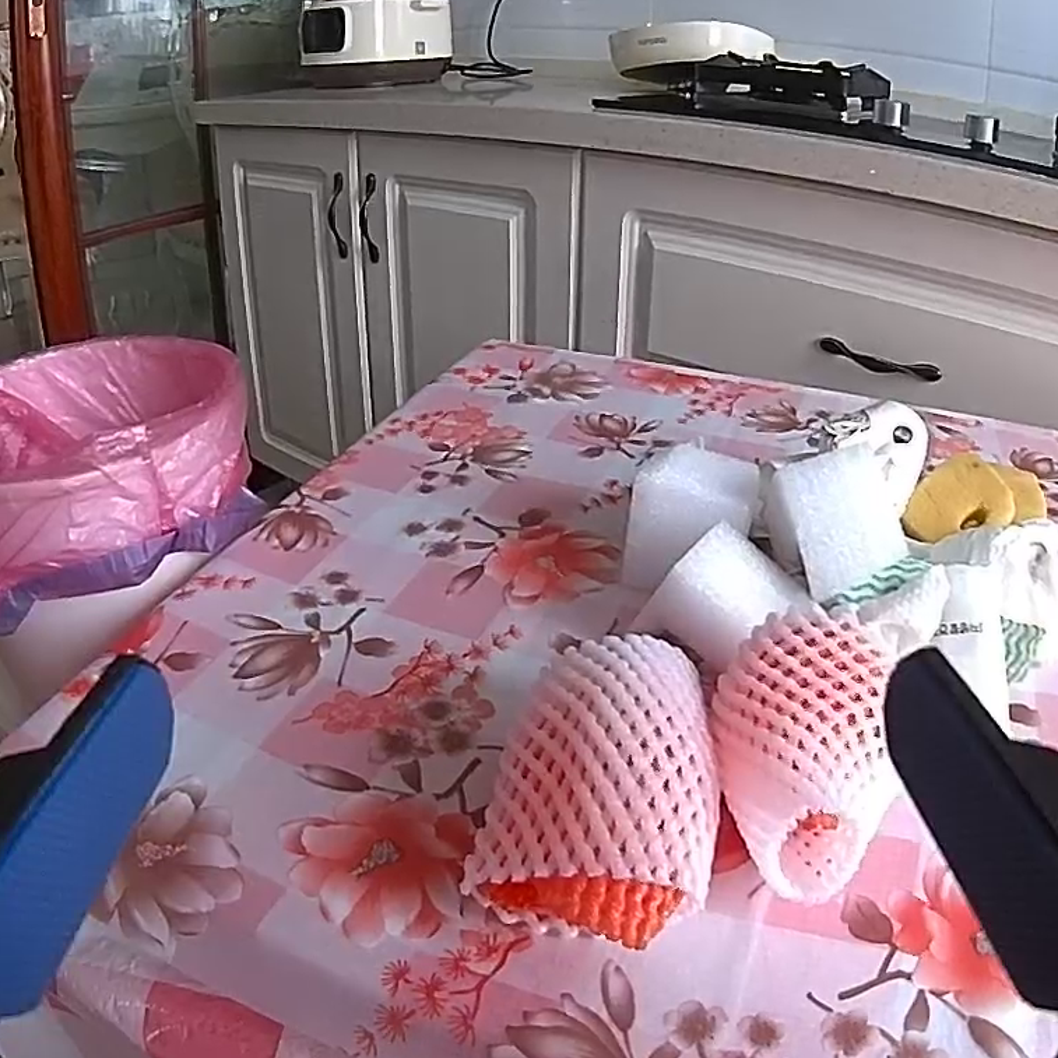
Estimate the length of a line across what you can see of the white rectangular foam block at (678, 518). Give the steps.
Real size ≈ 6.1 cm
Opposite edges: (630, 512), (747, 528)
Size in the image = √((747 − 630)² + (528 − 512)²) = 118 px
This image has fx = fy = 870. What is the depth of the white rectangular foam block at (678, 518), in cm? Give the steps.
Depth = focal length × real size ÷ size in the image = 870 × 6.1 ÷ 118 = 45.0 cm
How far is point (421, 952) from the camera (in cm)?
26.5
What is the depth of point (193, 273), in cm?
162.0
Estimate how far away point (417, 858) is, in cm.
30.5
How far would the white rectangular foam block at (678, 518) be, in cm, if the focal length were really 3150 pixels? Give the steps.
Depth = focal length × real size ÷ size in the image = 3150 × 6.1 ÷ 118 = 162.8 cm
